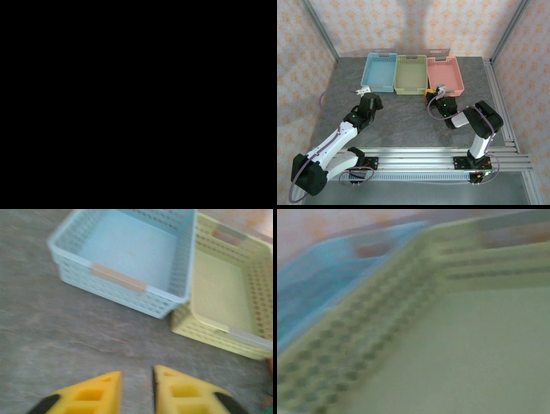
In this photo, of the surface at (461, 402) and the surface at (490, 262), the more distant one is the surface at (490, 262).
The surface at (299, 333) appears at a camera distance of 0.307 m.
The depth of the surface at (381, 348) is 0.377 m.
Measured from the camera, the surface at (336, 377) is 0.331 m away.
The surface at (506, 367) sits 0.317 m from the camera.
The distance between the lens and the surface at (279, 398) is 0.282 m.
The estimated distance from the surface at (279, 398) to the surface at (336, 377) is 0.060 m.
